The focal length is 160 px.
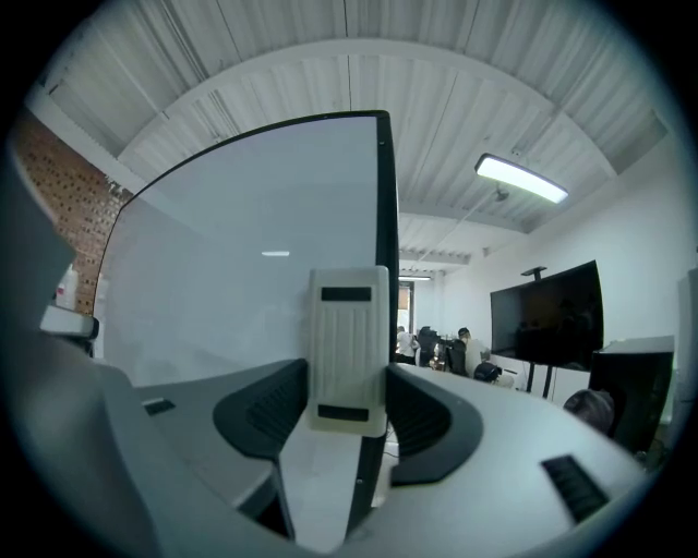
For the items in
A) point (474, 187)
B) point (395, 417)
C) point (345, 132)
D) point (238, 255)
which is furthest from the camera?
point (474, 187)

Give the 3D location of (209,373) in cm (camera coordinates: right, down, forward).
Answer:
(-16.2, 11.5, 14.5)

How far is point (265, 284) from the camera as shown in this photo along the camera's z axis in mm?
142

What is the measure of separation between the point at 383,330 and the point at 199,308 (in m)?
0.211

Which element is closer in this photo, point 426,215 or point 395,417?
point 395,417

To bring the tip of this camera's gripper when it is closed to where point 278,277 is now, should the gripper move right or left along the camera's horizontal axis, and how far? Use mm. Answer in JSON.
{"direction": "left", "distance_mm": 55}

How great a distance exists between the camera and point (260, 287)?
14.1 centimetres

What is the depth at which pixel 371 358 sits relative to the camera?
92 millimetres

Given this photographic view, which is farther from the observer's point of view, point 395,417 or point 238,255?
point 238,255

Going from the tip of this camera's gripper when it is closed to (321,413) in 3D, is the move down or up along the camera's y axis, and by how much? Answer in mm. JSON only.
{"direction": "down", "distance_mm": 33}

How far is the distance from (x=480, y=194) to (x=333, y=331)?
2658 millimetres

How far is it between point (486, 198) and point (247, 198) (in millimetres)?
2769

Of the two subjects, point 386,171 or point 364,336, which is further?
point 386,171

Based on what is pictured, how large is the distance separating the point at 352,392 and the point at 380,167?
0.738 ft

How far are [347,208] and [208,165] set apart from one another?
0.355 m

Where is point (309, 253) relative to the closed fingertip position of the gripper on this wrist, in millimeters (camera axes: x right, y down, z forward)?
(-30, -76, 54)

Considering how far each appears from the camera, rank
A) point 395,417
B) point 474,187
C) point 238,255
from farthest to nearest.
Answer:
point 474,187 → point 238,255 → point 395,417

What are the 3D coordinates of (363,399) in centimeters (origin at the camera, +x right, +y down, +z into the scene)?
(1.1, 7.5, 8.7)

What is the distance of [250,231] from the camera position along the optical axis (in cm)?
15.1

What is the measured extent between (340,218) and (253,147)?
0.843ft

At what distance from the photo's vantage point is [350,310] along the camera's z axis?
99 millimetres

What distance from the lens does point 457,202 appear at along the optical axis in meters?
1.959

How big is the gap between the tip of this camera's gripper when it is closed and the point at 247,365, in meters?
0.108

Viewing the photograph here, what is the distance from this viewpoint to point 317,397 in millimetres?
88

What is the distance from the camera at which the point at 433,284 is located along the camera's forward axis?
3.928 metres

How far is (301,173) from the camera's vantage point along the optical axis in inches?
7.57

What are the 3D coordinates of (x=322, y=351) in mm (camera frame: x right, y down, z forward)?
(-15, 46, 95)
